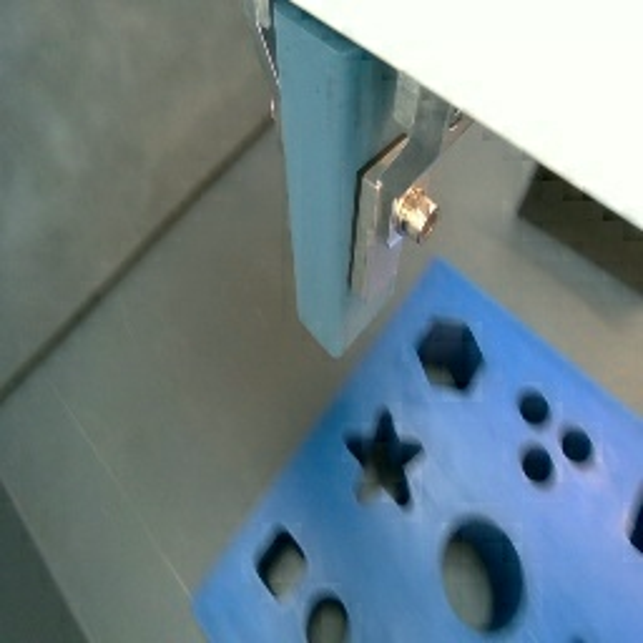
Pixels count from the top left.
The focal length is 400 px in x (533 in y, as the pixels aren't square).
**What's the distance from my viewpoint to the point at (264, 111)?**
The distance from the camera to the point at (264, 111) is 0.421 m.

**The point at (264, 111) from the point at (511, 249), distance?**
Measured point to point, the point at (264, 111) and the point at (511, 249) are 0.268 m apart.

**Let me know the depth of the point at (340, 264).**
Relative to the camera, the point at (340, 264) sits at a depth of 0.141 m.

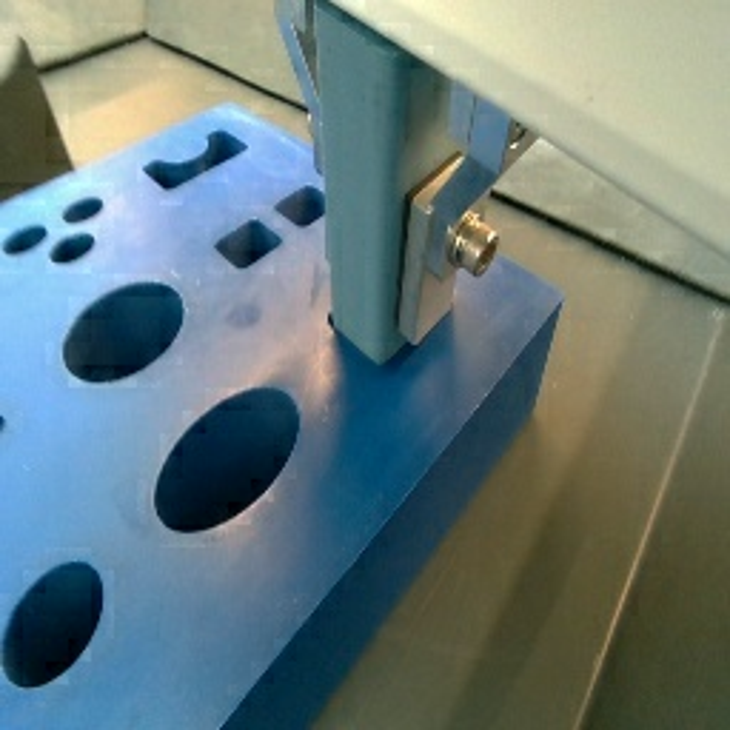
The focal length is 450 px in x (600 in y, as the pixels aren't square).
**What's the distance from my viewpoint to the point at (67, 509)?**
The distance from the camera to the point at (67, 509) is 0.125 m.

**The point at (67, 509) from the point at (372, 178), distance?**
Measured point to point, the point at (67, 509) and the point at (372, 178) are 0.109 m apart.

**Let me know the depth of the point at (708, 372).**
Relative to the camera, the point at (708, 372) sits at a depth of 0.206 m.

